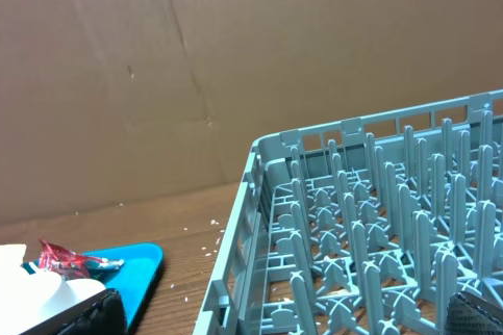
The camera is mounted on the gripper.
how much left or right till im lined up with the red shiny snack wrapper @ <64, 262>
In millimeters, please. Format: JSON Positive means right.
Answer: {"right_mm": -279}
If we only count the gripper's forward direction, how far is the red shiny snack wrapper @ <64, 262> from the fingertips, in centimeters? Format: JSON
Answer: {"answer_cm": 26.9}
